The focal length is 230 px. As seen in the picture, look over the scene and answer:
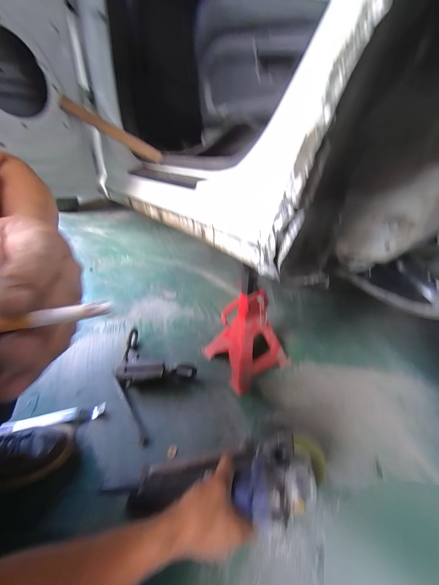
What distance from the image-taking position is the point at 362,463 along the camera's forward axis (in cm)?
47.5

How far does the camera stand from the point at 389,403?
0.62 metres

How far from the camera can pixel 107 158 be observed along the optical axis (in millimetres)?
890

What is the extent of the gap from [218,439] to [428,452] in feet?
1.55

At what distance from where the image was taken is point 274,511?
30.9 cm

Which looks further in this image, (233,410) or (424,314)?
(233,410)

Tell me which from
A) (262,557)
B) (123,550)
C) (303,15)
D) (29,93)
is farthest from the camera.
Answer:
(29,93)

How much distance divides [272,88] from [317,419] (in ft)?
2.46

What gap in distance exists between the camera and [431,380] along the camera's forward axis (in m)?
0.66

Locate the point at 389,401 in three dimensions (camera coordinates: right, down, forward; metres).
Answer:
(0.451, 0.288, 0.621)

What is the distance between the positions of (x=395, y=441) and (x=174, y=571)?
0.52 metres

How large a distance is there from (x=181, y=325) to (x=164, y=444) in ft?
1.26

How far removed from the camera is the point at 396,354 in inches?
28.68

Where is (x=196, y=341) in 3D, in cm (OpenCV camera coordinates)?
(-7.6, 16.0, 75.8)

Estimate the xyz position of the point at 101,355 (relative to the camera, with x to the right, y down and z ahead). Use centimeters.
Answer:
(-36.5, 19.6, 72.7)

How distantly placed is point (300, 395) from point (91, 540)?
500mm

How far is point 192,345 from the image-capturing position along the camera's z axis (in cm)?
75.1

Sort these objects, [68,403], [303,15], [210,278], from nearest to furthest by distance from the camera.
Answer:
[303,15], [68,403], [210,278]

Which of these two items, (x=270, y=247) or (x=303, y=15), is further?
(x=303, y=15)

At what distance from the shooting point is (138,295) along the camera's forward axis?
100.2 centimetres

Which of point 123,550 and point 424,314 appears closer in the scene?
point 123,550

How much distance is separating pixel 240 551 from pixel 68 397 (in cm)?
49.8

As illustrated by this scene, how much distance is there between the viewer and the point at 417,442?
54.1 cm
